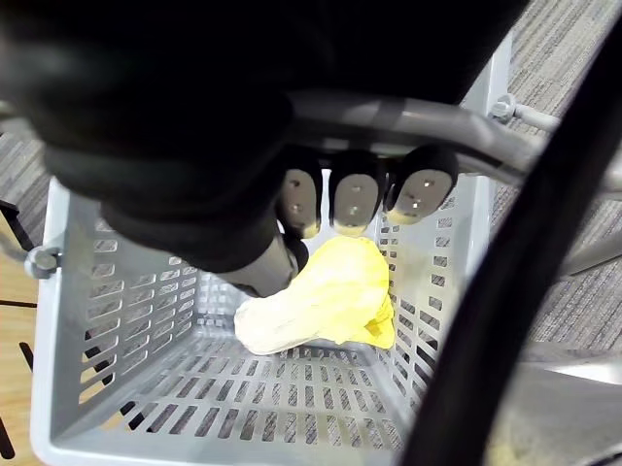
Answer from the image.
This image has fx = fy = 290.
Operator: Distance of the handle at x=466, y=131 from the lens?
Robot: about 6.9 cm
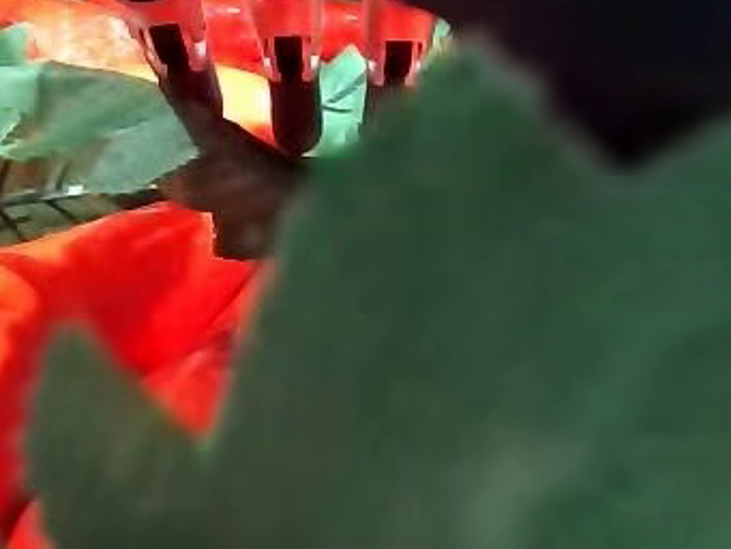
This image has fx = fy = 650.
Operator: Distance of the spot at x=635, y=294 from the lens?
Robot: about 6.2 cm
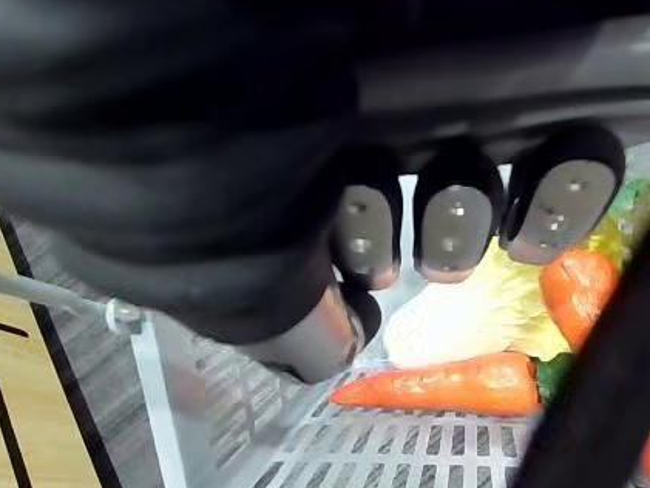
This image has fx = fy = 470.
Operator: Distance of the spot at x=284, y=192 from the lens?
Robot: about 6.2 cm
